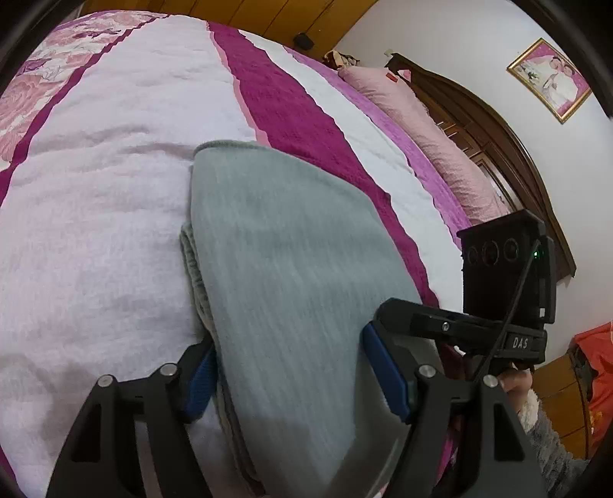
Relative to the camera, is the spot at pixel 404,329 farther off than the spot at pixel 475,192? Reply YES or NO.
NO
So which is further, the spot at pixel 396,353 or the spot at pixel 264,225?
spot at pixel 264,225
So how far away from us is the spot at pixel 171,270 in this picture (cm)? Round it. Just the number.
10
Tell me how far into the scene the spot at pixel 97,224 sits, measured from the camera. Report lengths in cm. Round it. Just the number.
8
